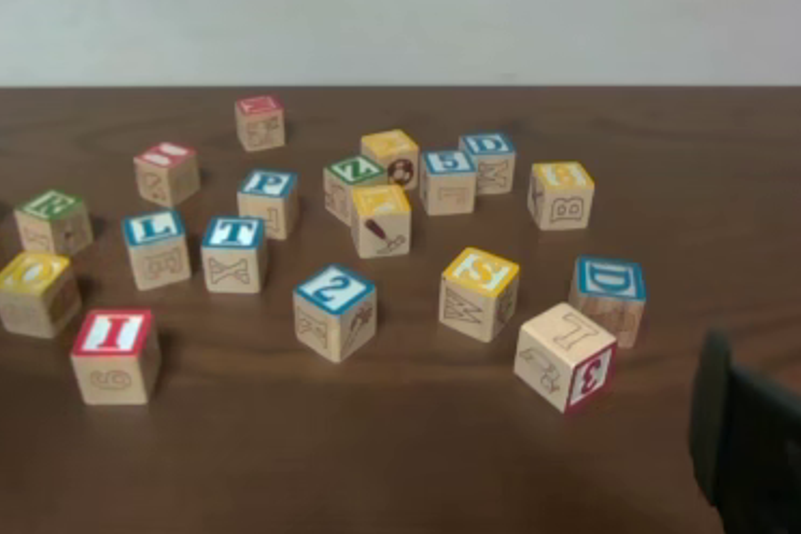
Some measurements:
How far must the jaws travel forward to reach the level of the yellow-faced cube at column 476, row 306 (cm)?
21.3

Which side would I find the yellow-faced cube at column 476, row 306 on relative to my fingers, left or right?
right

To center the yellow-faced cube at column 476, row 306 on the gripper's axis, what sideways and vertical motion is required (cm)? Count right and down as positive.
6.9, 12.6

